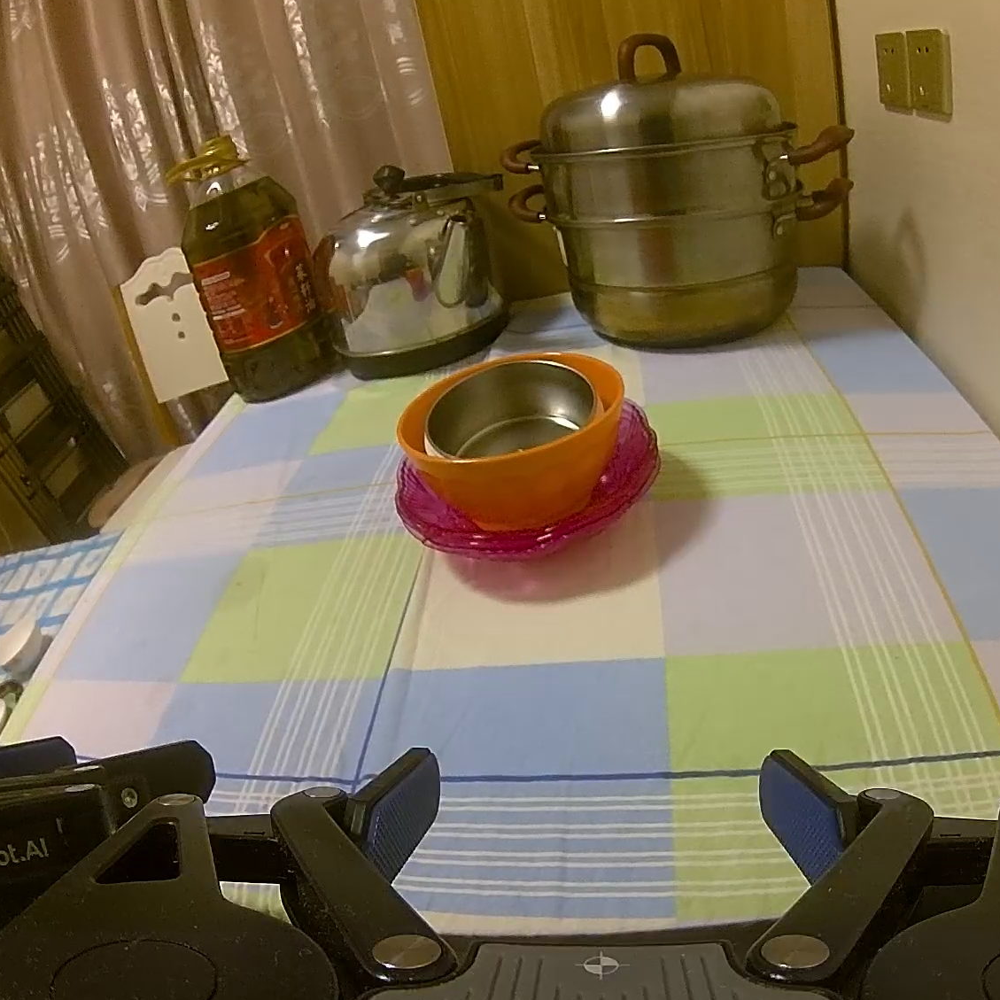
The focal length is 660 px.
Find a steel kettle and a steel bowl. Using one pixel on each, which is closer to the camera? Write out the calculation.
Steel kettle: at (412, 295), depth ≈ 67.6 cm
Steel bowl: at (530, 403), depth ≈ 46.0 cm
Depths: 46.0 < 67.6
Answer: steel bowl
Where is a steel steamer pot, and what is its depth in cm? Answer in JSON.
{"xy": [672, 195], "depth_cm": 52.9}
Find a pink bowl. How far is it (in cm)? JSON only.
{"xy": [633, 467], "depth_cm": 42.5}
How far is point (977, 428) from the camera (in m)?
0.484
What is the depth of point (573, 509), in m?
0.419
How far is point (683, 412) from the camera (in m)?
0.563
